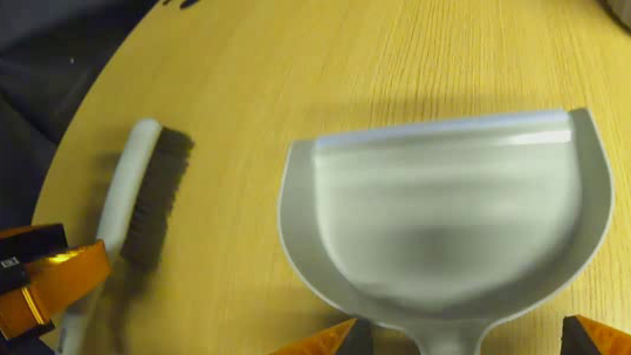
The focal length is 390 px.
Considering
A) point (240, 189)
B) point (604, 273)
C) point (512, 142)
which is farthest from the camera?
point (240, 189)

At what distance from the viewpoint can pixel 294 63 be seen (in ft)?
1.159

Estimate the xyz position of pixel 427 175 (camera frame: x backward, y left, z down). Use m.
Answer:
(-0.229, -0.071, -0.002)

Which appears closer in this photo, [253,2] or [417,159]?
[417,159]

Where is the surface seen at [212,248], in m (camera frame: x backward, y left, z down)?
(-0.282, 0.084, 0.061)

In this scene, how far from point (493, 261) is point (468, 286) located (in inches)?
0.86

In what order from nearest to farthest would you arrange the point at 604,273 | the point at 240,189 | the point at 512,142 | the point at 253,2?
the point at 604,273 → the point at 512,142 → the point at 240,189 → the point at 253,2

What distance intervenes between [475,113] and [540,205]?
95mm

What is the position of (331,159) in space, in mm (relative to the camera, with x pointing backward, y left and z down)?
(-259, -11, -14)

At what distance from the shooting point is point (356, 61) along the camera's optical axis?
0.322 meters

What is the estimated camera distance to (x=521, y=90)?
0.242m

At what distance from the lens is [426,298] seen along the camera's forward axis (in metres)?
0.196

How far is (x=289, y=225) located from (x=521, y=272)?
5.43 inches

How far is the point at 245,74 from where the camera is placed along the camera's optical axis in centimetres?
37.5

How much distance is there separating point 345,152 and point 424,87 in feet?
0.299

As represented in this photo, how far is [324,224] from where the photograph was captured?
0.244 metres

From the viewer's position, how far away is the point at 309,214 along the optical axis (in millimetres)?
242

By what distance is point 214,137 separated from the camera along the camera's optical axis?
0.342 metres

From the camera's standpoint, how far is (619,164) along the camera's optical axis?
18.5 cm

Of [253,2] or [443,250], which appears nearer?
[443,250]

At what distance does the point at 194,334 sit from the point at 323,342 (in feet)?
0.547

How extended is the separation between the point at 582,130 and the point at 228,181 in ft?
0.874

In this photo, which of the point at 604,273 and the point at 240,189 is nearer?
the point at 604,273
